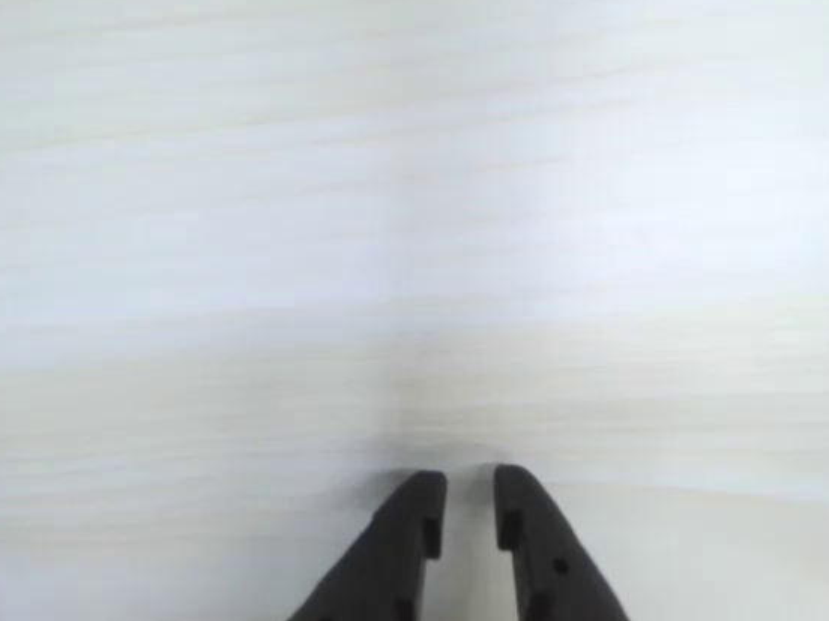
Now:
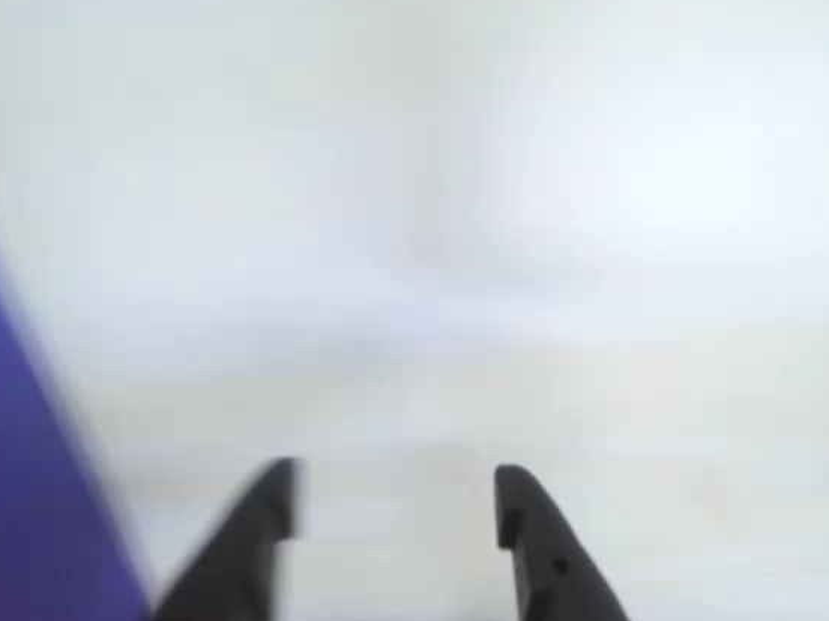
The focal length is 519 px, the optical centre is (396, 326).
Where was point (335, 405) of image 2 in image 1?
[280, 342]
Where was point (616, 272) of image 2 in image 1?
[645, 156]
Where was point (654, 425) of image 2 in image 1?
[699, 361]
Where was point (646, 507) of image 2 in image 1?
[692, 473]
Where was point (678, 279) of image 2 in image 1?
[727, 164]
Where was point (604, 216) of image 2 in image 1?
[627, 84]
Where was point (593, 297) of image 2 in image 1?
[615, 192]
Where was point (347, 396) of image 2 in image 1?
[296, 330]
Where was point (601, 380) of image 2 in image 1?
[627, 302]
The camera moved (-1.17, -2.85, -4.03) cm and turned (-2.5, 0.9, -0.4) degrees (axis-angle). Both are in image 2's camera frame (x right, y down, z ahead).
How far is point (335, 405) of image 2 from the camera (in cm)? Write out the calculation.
In image 1: (280, 342)
Lens distortion: small
Corrected for the turn = (280, 342) rotated by (2.5, -0.9, 0.4) degrees = (271, 319)
Parallax in y = 319 − 405 = -86 px
Pixels from centre = 319 − 326 = -7 px
Depth = (focal length × move down − pixels from centre × move ahead) / parallax = (519 × (-2.85) − (-7) × (-4.03)) / (-86) = (-1479.15 − 28.21) / (-86) = -1507.36 / (-86) = 17.5 cm
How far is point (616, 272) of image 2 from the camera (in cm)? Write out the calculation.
In image 1: (645, 156)
Lens distortion: small
Corrected for the turn = (645, 156) rotated by (2.5, -0.9, 0.4) degrees = (640, 134)
Parallax in y = 134 − 272 = -138 px
Pixels from centre = 134 − 326 = -192 px
Depth = (focal length × move down − pixels from centre × move ahead) / parallax = (519 × (-2.85) − (-192) × (-4.03)) / (-138) = (-1479.15 − 773.76) / (-138) = -2252.91 / (-138) = 16.3 cm
